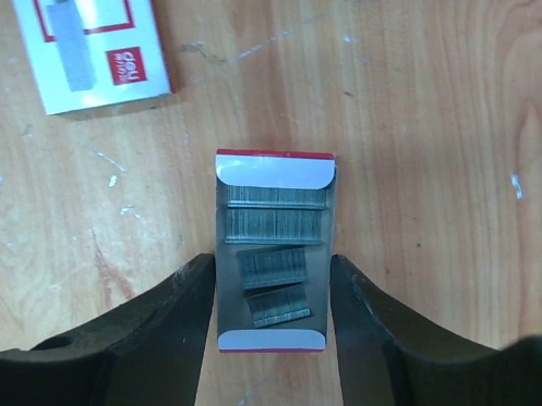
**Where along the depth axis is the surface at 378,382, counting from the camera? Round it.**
7 cm.

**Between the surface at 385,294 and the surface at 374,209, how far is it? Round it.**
5 cm.

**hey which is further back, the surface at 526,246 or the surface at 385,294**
The surface at 526,246.

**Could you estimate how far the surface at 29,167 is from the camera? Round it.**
15 cm.

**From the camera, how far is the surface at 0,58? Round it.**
14 cm.

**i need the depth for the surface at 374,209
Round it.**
15 cm.

